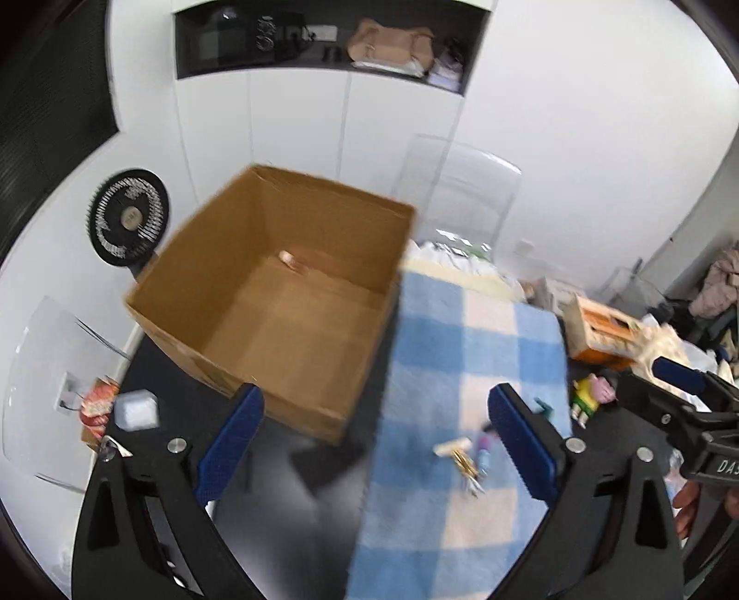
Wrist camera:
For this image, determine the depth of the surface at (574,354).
51 cm
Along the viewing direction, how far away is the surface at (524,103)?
73 cm
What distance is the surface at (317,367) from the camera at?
42 cm
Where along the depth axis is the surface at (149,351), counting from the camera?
39 cm
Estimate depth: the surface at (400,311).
52 cm
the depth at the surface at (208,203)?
31 cm
